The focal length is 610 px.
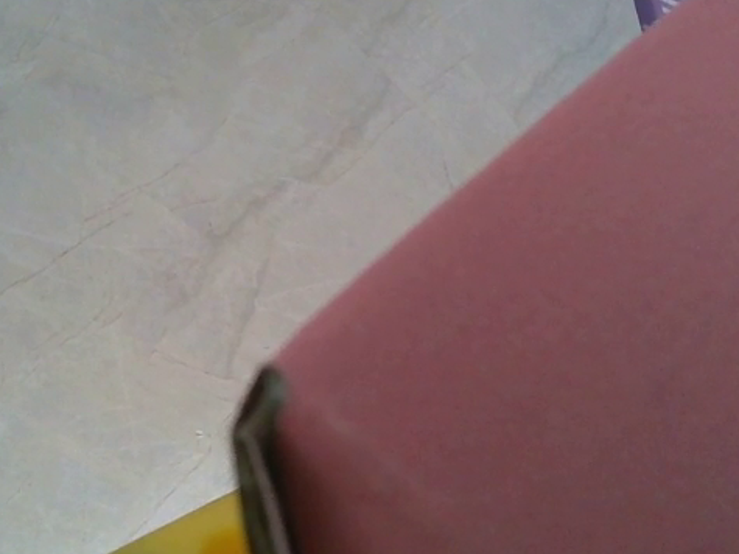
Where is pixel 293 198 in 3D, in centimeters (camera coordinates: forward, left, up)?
(33.3, 4.2, 4.3)

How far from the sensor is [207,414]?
11.91 inches

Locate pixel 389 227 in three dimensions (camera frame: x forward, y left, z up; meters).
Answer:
(0.374, -0.012, 0.030)

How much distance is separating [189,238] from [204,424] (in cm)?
9.2

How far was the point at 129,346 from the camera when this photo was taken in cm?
27.9

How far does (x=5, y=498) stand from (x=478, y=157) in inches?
13.22

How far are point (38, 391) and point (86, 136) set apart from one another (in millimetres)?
113

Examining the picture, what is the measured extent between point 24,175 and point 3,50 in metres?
0.05

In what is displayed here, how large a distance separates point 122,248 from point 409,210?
0.18 metres

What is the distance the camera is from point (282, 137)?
32.8 centimetres

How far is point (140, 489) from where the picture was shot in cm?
28.2

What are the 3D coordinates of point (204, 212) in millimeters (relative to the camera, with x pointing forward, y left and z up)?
(301, 82, 32)

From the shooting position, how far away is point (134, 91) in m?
0.28

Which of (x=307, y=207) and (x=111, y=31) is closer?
(x=111, y=31)

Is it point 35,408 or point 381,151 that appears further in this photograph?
point 381,151

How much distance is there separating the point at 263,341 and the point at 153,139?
0.381 ft

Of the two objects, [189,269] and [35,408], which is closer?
[35,408]

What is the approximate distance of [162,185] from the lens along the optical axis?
0.29 m

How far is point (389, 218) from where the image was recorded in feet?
1.23

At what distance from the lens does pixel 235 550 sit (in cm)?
7.3

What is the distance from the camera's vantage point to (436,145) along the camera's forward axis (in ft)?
1.31

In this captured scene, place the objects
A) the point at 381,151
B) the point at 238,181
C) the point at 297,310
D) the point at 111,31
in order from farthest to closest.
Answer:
the point at 381,151 > the point at 297,310 > the point at 238,181 > the point at 111,31

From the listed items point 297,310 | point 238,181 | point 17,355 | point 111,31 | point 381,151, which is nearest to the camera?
point 17,355
